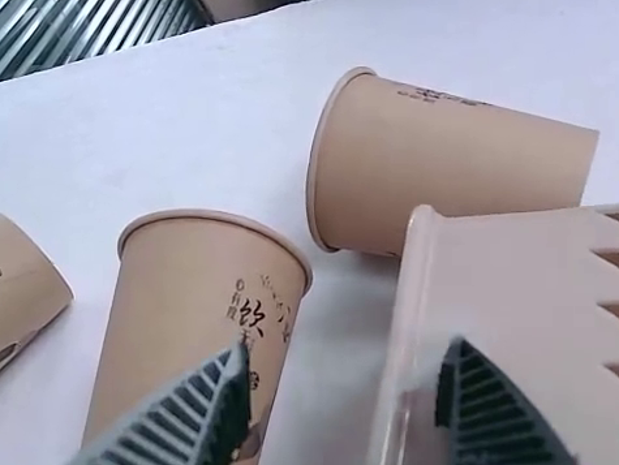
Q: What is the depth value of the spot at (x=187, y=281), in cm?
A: 17.9 centimetres.
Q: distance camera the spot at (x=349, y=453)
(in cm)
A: About 21.2 centimetres from the camera.
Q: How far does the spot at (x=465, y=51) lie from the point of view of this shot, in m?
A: 0.363 metres or so.
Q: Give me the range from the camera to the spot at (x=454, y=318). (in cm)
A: It's 12.9 centimetres away.
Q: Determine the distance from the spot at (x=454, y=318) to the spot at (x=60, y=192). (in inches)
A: Looks like 13.3 inches.
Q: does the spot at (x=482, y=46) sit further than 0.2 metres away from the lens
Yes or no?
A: Yes.
